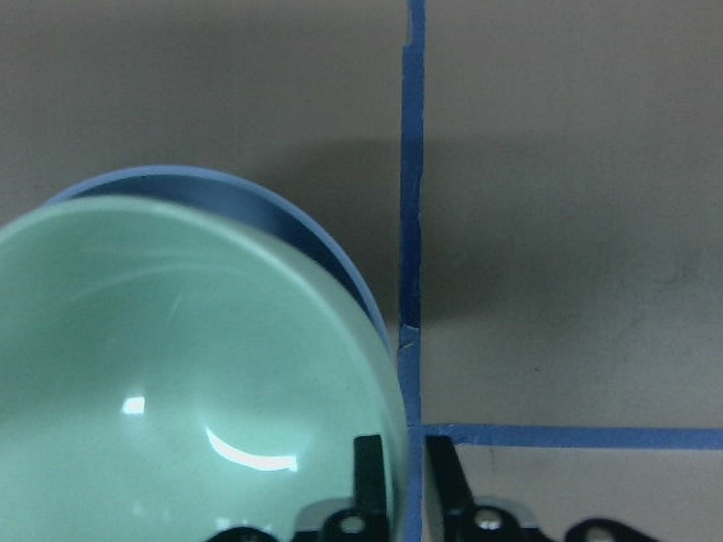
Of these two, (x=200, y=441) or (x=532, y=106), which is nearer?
(x=200, y=441)

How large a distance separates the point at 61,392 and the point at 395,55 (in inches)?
7.58

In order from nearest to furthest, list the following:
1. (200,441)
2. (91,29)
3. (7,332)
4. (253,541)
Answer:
(253,541), (7,332), (200,441), (91,29)

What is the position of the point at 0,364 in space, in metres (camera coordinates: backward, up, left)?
(-0.199, -0.031, 0.122)

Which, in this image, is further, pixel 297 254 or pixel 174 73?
pixel 174 73

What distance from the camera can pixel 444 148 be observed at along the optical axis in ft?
0.870

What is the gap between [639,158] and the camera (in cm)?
26.5

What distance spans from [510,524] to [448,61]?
0.673 ft

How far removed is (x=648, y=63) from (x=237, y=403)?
9.07 inches

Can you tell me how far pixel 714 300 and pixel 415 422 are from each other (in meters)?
0.147

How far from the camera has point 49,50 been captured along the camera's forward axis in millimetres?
264

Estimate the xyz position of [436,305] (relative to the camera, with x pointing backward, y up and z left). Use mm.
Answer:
(-271, -16, -34)

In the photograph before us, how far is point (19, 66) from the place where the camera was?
265mm

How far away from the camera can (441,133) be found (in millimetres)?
265

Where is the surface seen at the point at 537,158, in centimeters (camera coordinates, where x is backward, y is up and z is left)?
(-26.5, 5.0, -7.9)

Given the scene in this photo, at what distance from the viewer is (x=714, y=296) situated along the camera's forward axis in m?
0.270

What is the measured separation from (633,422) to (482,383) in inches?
2.83

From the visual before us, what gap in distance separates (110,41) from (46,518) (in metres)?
0.198

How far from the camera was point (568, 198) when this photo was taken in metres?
0.267

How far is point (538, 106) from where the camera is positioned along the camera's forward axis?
263 millimetres

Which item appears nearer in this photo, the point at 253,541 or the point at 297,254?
the point at 253,541

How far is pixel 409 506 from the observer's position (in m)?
0.280

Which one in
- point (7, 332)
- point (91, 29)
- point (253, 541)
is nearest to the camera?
point (253, 541)
